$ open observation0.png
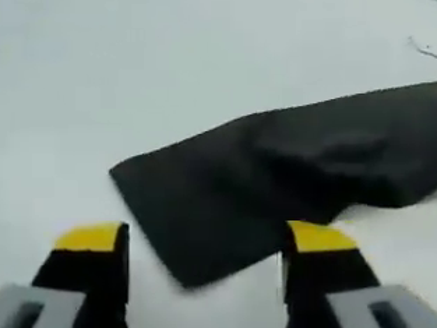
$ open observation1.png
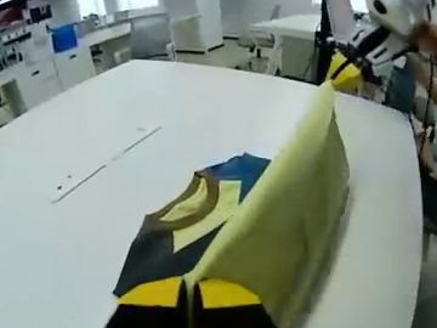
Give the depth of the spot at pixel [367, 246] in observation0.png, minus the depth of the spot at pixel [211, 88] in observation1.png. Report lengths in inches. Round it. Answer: -24in
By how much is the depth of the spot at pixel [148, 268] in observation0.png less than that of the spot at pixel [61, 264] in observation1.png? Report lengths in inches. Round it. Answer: 6in
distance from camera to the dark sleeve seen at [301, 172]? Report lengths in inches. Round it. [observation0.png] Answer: 7in
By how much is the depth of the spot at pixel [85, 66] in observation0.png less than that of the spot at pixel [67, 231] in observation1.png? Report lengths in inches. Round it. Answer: 4in
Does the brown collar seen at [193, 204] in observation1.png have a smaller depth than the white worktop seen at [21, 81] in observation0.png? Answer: No
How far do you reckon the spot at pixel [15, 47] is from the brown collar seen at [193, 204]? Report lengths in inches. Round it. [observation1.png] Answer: 246in
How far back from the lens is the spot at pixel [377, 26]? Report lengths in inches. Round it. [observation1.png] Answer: 11in
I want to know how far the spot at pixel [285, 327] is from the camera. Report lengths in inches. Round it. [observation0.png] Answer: 5in
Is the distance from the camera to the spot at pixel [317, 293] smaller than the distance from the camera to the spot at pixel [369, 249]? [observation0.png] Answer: Yes
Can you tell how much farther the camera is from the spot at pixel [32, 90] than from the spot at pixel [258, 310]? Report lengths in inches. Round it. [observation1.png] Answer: 66in
